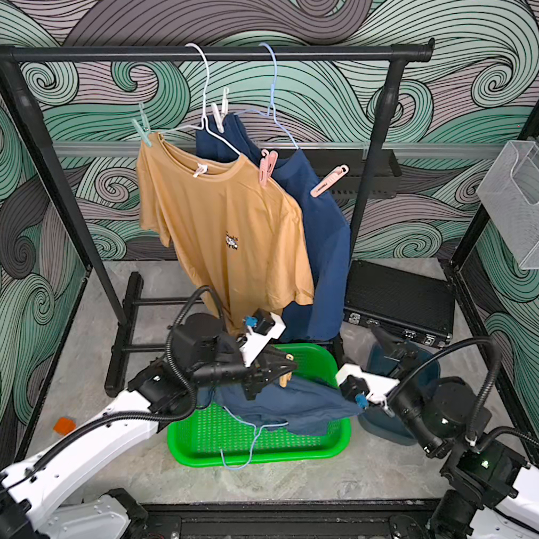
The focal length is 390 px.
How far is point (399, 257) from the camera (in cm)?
127.8
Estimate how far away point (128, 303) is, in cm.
108.7
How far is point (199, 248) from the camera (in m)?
0.863
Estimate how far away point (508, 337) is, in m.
1.038
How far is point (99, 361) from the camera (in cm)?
101.2
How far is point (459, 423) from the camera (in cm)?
48.6
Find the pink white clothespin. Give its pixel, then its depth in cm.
(324, 184), 59.6 cm
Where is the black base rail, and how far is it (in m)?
(217, 532), 0.766 m
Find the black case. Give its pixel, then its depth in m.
(421, 312), 1.033 m
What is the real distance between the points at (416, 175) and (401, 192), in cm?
5.6
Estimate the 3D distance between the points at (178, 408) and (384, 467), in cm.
52.5
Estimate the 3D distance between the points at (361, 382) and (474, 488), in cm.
19.4
